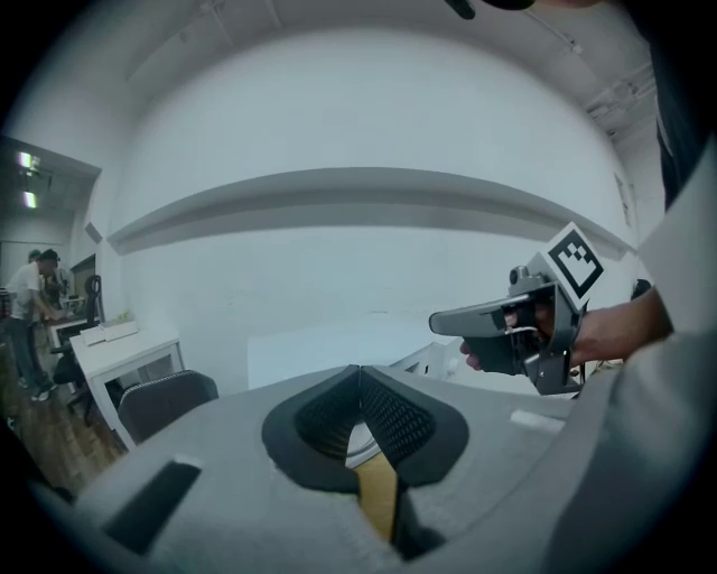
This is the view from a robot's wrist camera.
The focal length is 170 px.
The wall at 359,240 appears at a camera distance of 645 mm.
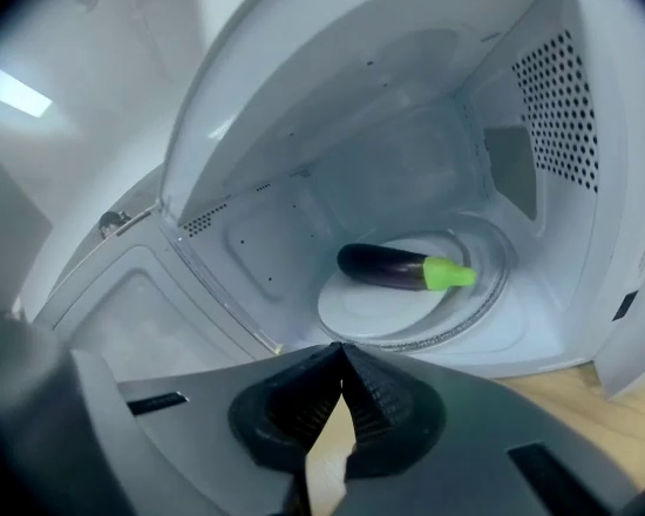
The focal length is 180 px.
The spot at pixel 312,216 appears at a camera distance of 343 mm.
